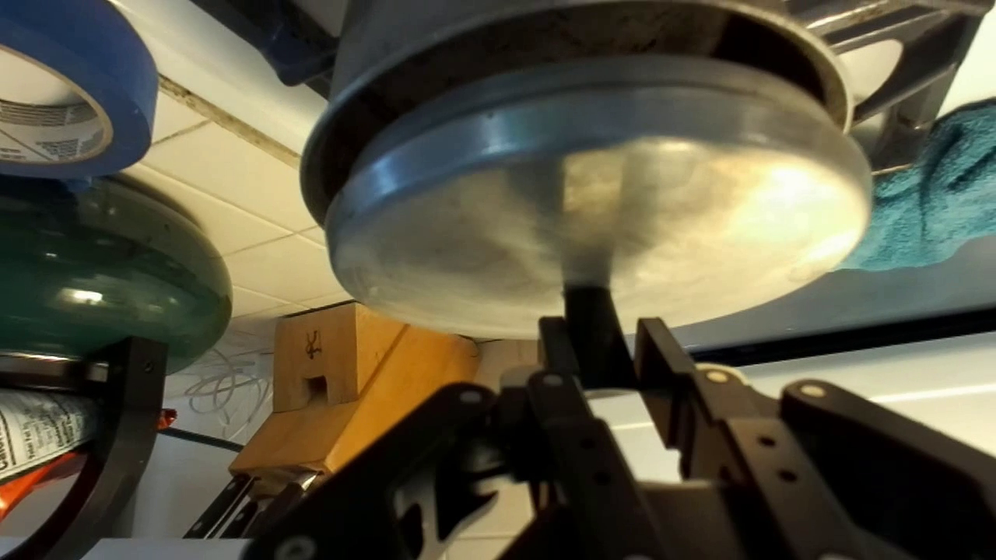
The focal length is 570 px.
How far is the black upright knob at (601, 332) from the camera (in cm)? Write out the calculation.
Real size ≈ 1.5 cm
Opposite edges: (570, 340), (621, 328)
Size in the image = sqrt((621 - 570)^2 + (340 - 328)^2) = 52 px
Distance from the camera = focal length * real size / size in the image = 570 * 1.5 / 52 = 16.4 cm
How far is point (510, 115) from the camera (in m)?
0.110
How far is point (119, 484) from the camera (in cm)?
27.7
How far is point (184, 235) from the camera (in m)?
0.312
